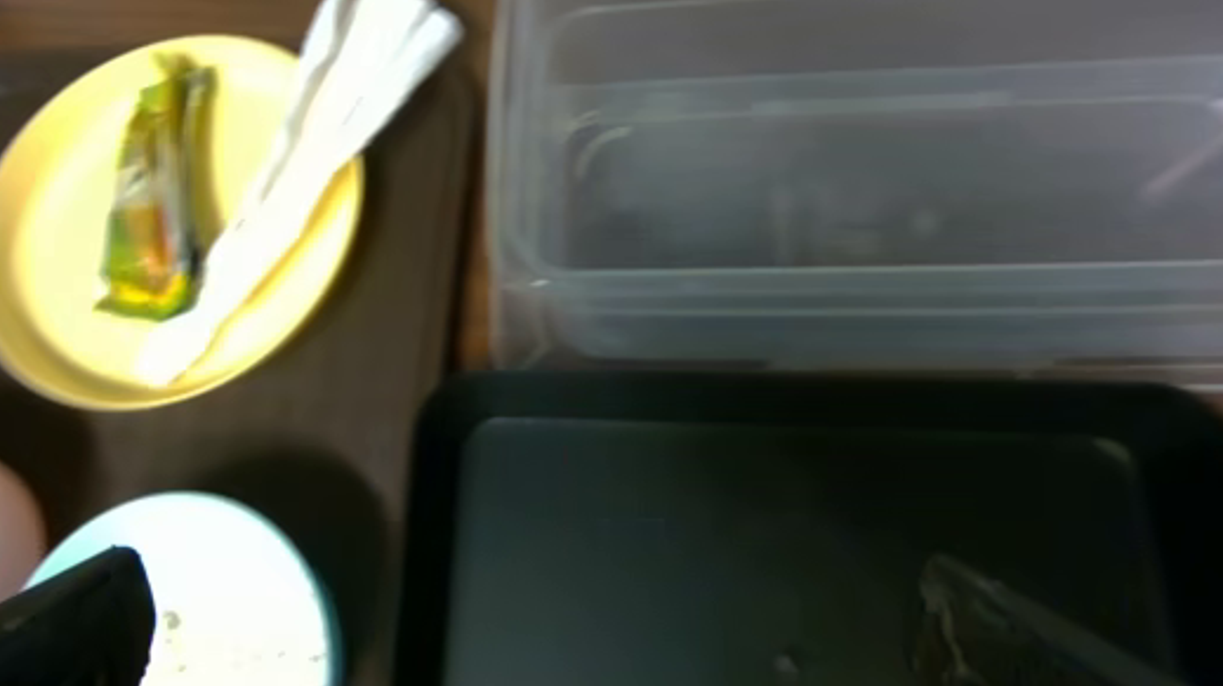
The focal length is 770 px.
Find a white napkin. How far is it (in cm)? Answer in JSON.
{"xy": [380, 36], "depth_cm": 32.1}
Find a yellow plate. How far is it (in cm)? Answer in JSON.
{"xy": [67, 345], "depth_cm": 34.1}
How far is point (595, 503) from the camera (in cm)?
29.4
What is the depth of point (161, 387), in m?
0.326
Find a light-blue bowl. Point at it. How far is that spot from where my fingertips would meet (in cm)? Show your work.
Where the fingertips would meet: at (516, 619), depth ≈ 9.5 cm
Light-blue bowl: at (234, 581), depth ≈ 28.7 cm
Forward = object depth − fingertip depth = 28.7 − 9.5 = 19.2 cm
Right of the fingertips ≈ -10.7 cm
Down from the fingertips ≈ 5.7 cm
Total distance = √(forward² + right² + down²) = √(19.2² + (-10.7)² + 5.7²) = 22.7 cm
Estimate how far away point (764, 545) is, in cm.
28.0
